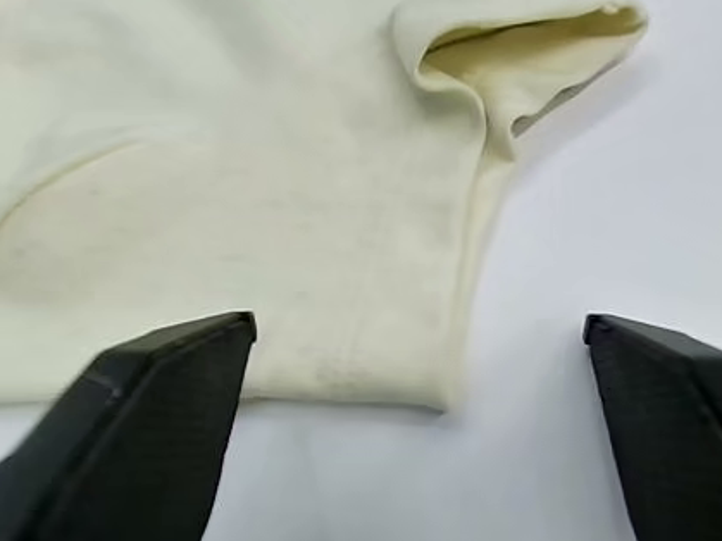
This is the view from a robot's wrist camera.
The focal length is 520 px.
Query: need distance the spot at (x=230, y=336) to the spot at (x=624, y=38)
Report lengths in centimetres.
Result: around 11.2 cm
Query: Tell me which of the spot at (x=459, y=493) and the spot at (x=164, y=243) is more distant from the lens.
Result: the spot at (x=164, y=243)
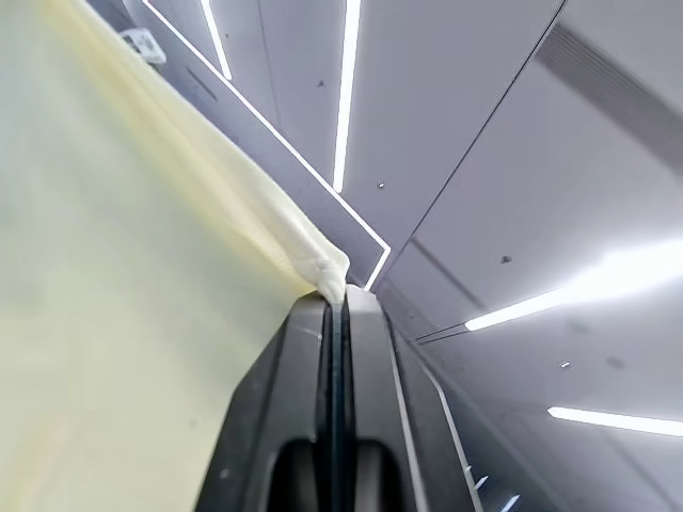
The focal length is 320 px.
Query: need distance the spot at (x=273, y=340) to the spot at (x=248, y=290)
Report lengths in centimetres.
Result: around 4.4 cm
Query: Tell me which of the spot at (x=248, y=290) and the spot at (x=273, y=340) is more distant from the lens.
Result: the spot at (x=248, y=290)
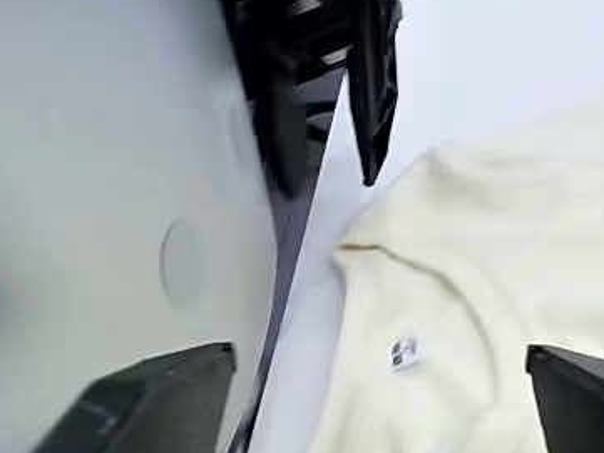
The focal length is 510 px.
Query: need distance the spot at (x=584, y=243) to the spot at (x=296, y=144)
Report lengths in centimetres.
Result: around 14.6 cm
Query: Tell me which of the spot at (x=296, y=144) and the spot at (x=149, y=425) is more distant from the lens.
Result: the spot at (x=296, y=144)
